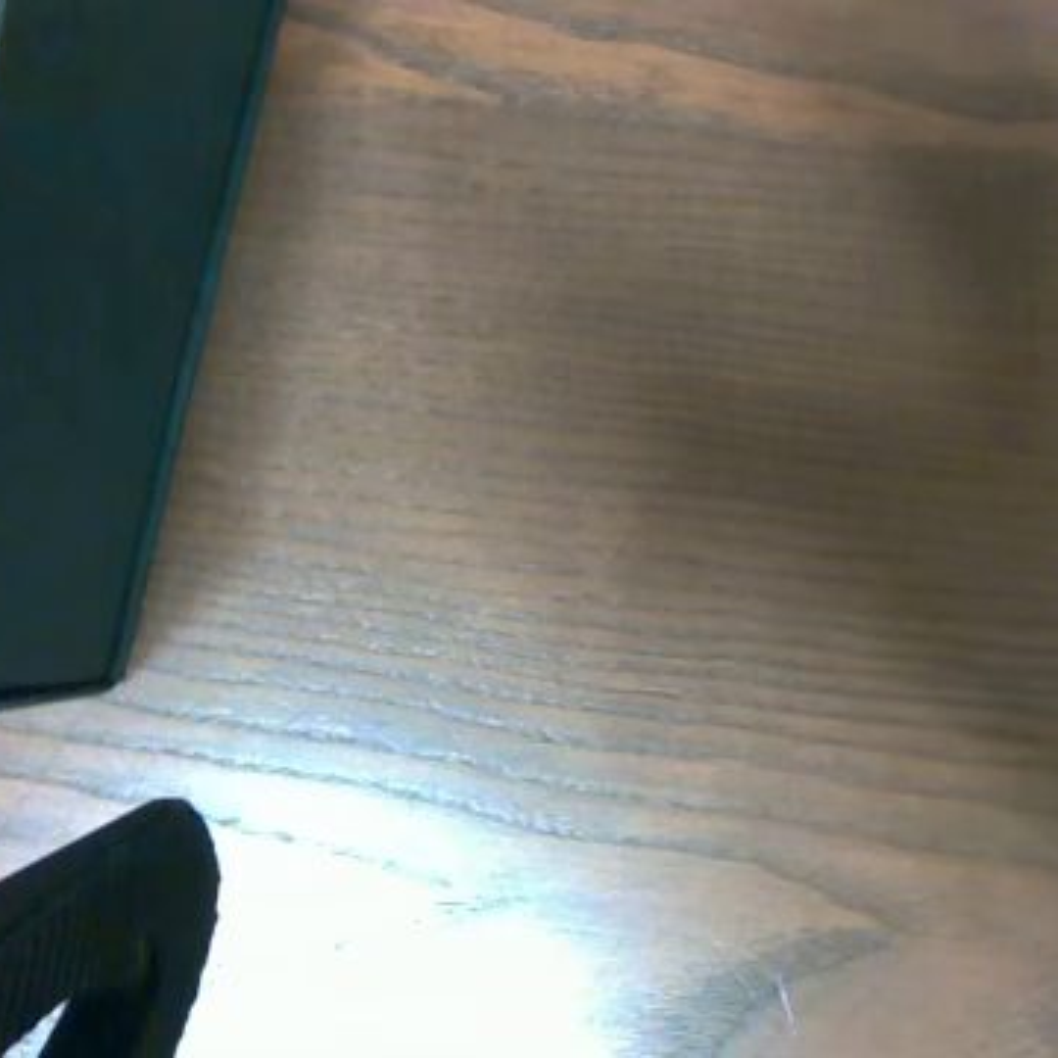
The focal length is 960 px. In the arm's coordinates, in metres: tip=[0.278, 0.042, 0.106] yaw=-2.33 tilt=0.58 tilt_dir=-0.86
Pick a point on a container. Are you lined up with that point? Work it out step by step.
Container: pixel (16, 354)
Going straight down, the gripper lands at: (624, 760)
Error right in the image: about -0.106 m
Error up in the image: about 0.073 m
Image right, in the arm's axes = (cos(yaw), sin(yaw)) = (cos(-2.33), sin(-2.33)) = (-0.688, -0.725)
Image up, in the arm's axes = (-sin(yaw), cos(yaw)) = (0.725, -0.688)
Move = error right * image right + error up * image up = -0.106 * (-0.688, -0.725) + 0.073 * (0.725, -0.688) = (0.126, 0.027) m
Goal = tip + move = (0.278, 0.042) + (0.126, 0.027) = (0.404, 0.069) m
Distance to move = sqrt(0.126^2 + 0.027^2) = 0.129 m
Lined up (within 0.02 m)? 0.129 >= 0.02, so no
